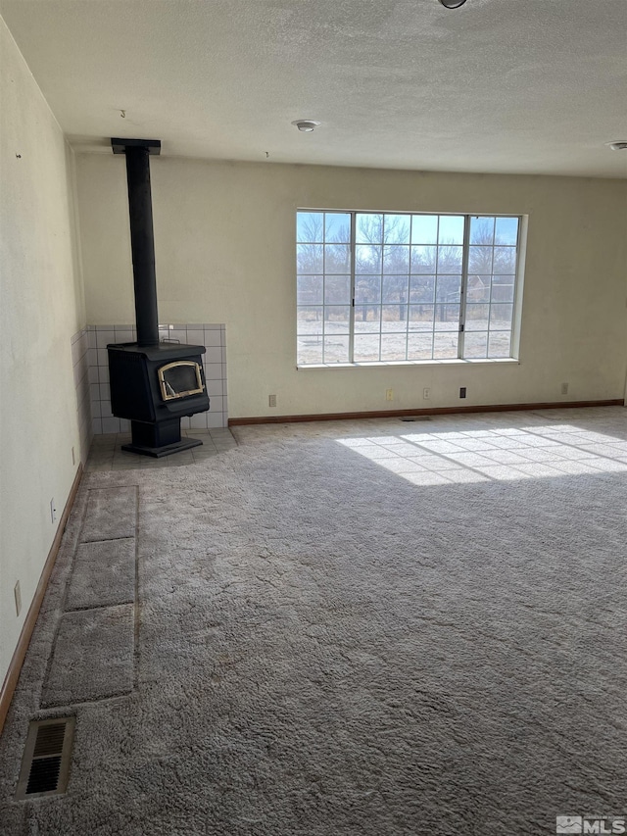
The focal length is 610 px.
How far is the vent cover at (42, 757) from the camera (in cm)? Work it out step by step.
Opposite edges: (53, 718), (39, 797)
Real size ≈ 23.0 cm
Apparent size = √((53 − 39)² + (797 − 718)²) = 80 px
Depth = focal length × real size ÷ apparent size = 610 × 23.0 ÷ 80 = 175.4 cm
